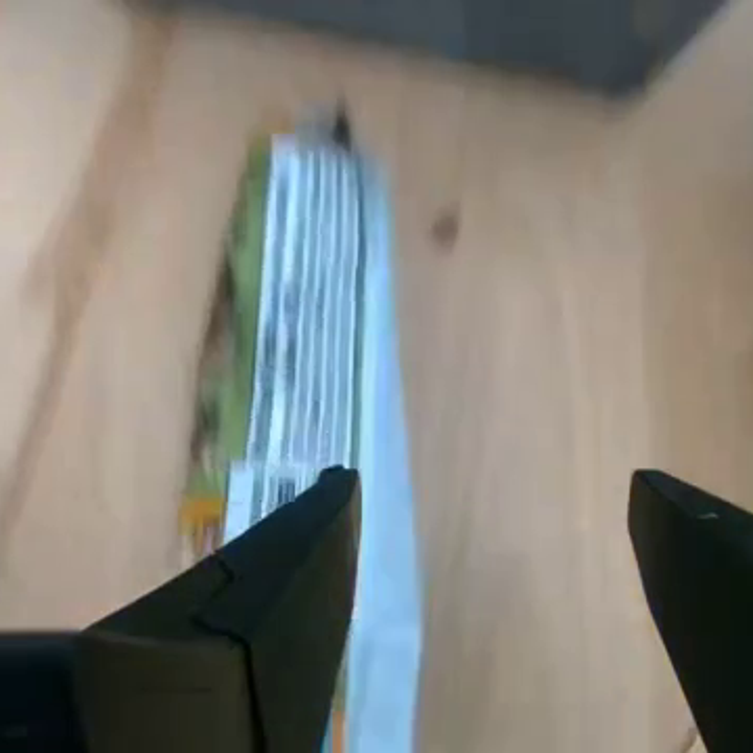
(1) In gripper-forward terms, how far away is the wrapper near 293,335 from the tips in cm? Roughly is fine. Just the number.
Solution: 4
(2) Lateral offset direction of the wrapper near 293,335 relative to the TCP: left or right?
Solution: left
(3) Does the hand have to go higher or lower in its camera image to point at the wrapper near 293,335?
Solution: up
